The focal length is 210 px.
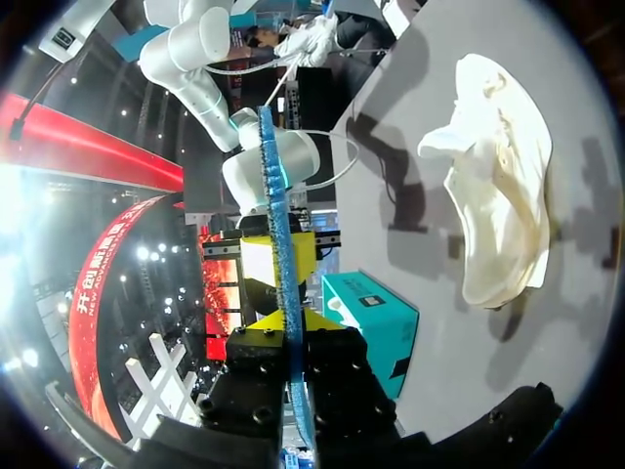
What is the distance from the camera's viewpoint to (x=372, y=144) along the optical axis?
530mm

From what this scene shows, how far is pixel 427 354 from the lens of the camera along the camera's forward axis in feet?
1.07

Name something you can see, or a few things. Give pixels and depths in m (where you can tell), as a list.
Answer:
- insole [277,244]: 0.084 m
- shoe [503,187]

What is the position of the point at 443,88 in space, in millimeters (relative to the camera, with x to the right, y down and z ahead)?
(229, -242, 220)

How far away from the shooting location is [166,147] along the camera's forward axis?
165.01 inches

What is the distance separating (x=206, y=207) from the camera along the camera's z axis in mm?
2186

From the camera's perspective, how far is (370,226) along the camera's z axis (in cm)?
61.9

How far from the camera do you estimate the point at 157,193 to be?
4.00 metres

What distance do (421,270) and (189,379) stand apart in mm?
6876

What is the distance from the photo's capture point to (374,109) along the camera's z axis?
47.5cm

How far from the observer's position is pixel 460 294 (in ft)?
0.85

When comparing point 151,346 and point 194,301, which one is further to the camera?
point 194,301

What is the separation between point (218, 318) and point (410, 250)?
682.0 centimetres

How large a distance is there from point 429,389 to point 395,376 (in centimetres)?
10.4

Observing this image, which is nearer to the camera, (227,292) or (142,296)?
(142,296)

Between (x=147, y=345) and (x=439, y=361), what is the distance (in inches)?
229.17

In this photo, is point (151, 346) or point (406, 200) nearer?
point (406, 200)

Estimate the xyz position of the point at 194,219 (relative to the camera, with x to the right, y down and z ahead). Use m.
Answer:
(-3.335, -0.440, 5.571)
